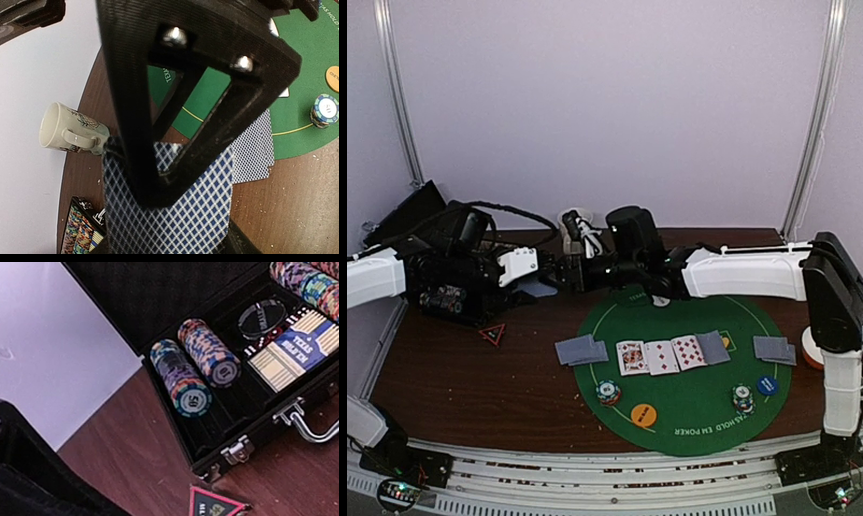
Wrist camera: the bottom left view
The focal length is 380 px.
camera-to-spot at pixel 179,496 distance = 0.357m.
farther from viewpoint the spot at pixel 140,424 vs the open black chip case near 283,345 = The spot at pixel 140,424.
the spot at pixel 220,342 to the open black chip case near 283,345 straight line = 0.077m.
the spot at pixel 228,474 depth value = 0.342m.
camera depth of the spot at pixel 220,342 = 0.417m.
nearer of the spot at pixel 148,337 and the spot at pixel 89,388 = The spot at pixel 148,337.
